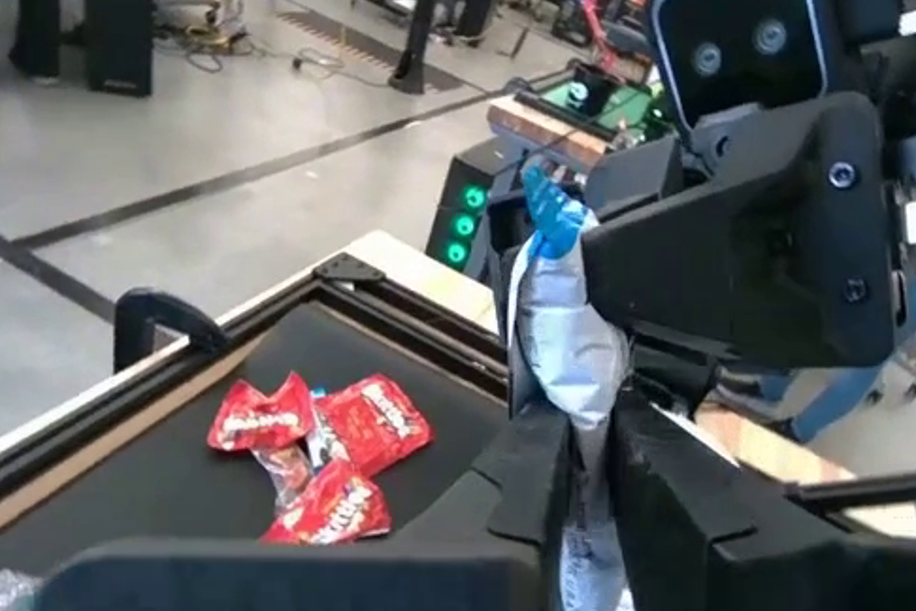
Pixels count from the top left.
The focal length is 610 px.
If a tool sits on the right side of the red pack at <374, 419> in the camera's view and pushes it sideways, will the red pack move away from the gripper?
yes
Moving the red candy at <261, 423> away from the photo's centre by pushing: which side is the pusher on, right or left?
right
